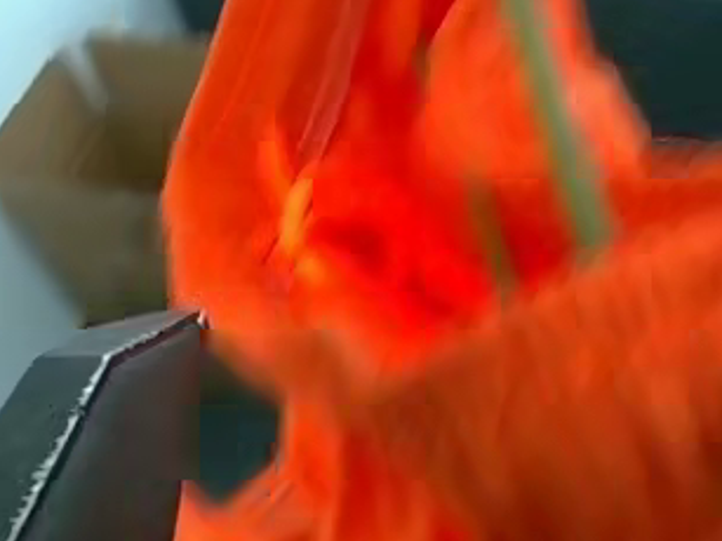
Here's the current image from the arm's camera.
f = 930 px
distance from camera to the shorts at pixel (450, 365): 9 cm.
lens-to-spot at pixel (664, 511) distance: 10 cm.
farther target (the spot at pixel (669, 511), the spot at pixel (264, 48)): The spot at pixel (264, 48).
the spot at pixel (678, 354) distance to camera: 9 cm.
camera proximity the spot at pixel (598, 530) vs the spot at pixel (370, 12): The spot at pixel (598, 530).
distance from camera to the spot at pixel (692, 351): 9 cm.
